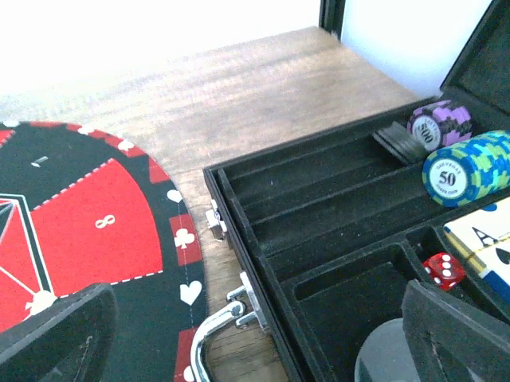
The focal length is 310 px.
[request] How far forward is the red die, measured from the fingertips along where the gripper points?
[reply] ~7.0 cm
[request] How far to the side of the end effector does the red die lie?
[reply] 10.6 cm right
